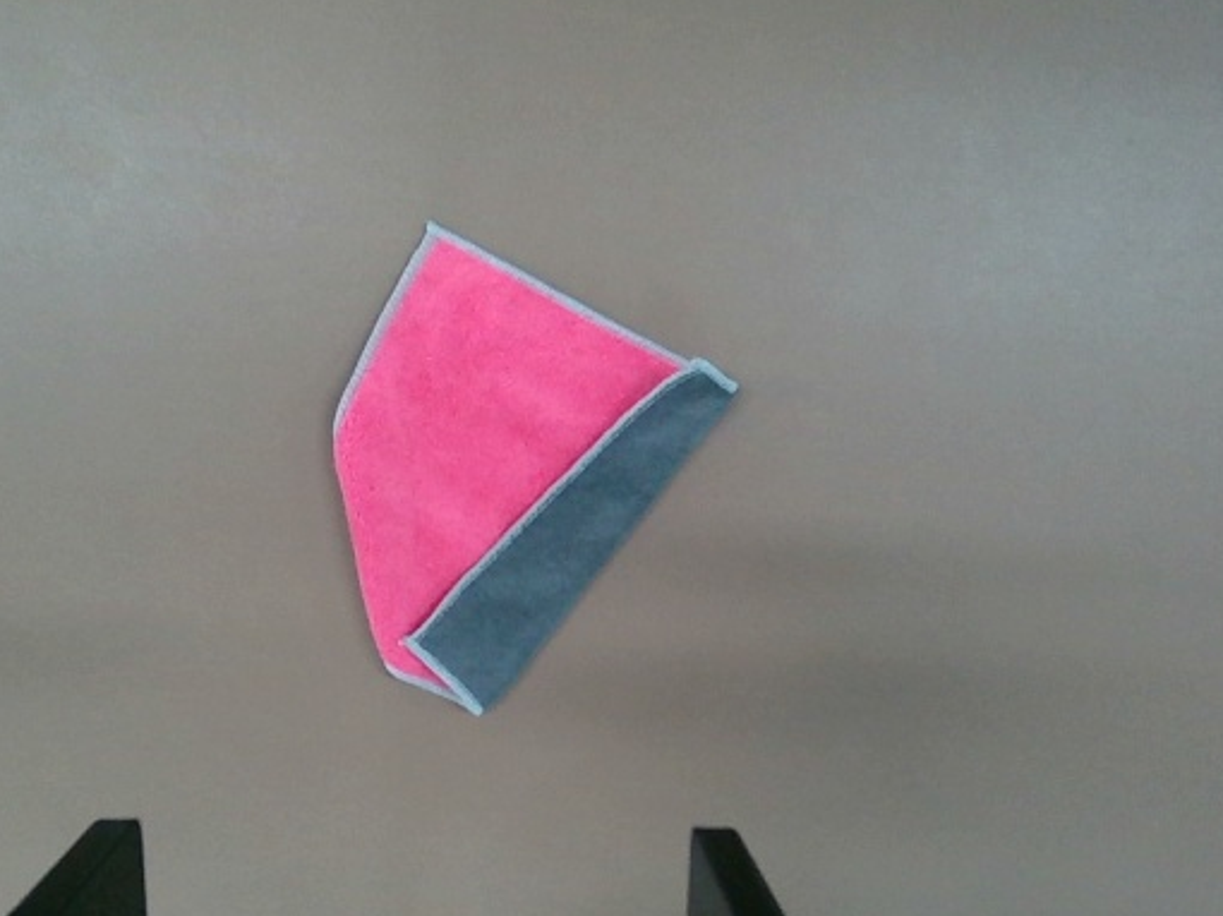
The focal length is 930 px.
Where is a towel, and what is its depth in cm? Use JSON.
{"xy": [514, 430], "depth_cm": 53.6}
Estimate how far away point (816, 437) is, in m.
0.541
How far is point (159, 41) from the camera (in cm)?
49.2
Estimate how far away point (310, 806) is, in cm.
57.9
